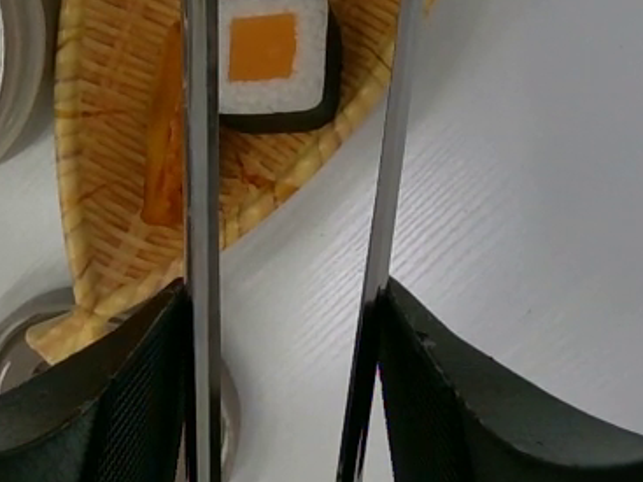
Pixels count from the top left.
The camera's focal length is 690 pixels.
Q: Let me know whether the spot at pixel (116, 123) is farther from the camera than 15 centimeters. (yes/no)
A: yes
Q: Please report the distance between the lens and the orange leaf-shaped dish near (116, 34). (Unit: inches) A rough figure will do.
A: 9 inches
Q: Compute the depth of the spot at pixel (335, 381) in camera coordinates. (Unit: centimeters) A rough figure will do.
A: 28 centimeters
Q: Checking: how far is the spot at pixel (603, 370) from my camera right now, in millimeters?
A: 273 millimeters
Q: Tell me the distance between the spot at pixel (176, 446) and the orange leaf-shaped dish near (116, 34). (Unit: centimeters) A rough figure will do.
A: 14 centimeters
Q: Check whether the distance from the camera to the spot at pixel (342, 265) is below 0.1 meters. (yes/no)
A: no
